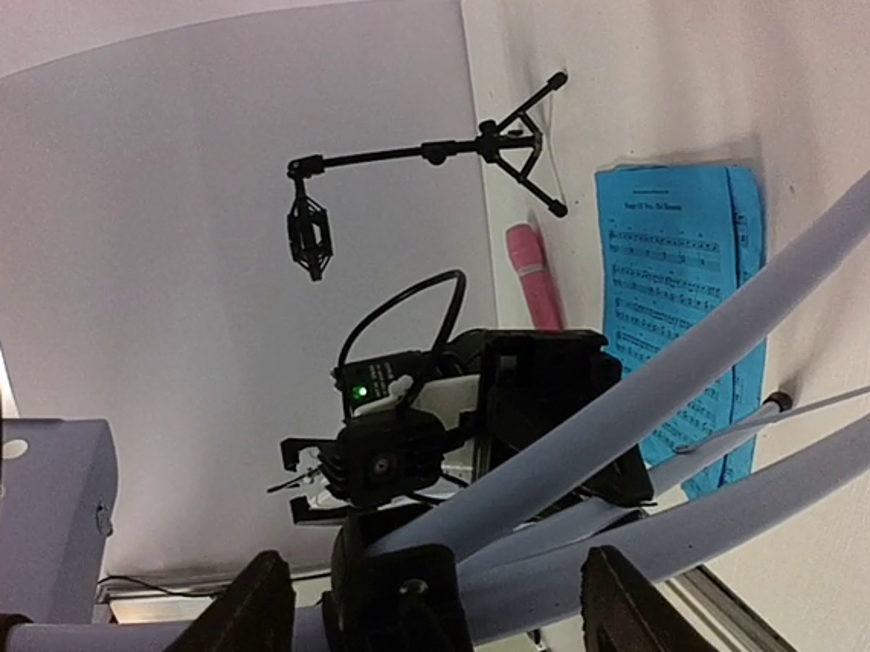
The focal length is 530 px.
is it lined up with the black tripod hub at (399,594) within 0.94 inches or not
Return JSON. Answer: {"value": true}
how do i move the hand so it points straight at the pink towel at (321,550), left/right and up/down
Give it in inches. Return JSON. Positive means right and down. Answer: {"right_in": null, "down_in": null}
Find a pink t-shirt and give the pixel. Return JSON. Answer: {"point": null}
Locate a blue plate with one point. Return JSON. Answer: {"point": null}
